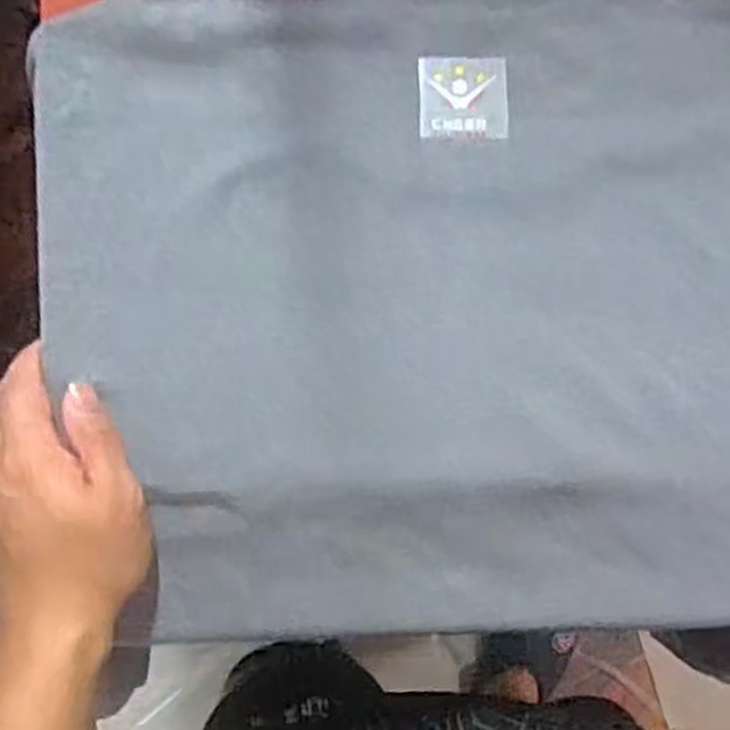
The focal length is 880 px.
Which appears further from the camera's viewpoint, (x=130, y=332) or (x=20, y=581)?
(x=130, y=332)

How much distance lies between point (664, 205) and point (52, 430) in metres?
0.321

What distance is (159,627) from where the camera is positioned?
0.436 metres

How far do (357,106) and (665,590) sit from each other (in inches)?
11.39

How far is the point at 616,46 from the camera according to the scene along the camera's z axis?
475mm

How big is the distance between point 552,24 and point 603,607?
0.296 metres

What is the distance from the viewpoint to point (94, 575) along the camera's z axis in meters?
0.397

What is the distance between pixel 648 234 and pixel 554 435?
0.115m

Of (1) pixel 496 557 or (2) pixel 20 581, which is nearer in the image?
(2) pixel 20 581

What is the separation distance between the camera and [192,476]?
43.5 cm

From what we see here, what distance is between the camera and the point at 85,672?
386mm

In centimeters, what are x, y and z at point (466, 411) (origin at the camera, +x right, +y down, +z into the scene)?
(5.1, 2.4, 44.1)

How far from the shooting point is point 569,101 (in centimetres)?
47.2

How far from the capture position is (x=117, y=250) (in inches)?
18.15

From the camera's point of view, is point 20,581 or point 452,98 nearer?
point 20,581

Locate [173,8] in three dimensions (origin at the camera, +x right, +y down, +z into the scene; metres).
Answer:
(-0.090, -0.169, 0.482)

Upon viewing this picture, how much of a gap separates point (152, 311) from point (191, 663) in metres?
0.757

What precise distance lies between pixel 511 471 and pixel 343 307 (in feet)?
0.382

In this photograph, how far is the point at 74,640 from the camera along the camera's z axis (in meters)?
0.385

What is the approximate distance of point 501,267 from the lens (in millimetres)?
456

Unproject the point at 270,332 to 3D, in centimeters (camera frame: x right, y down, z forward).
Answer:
(-4.5, -1.4, 45.1)
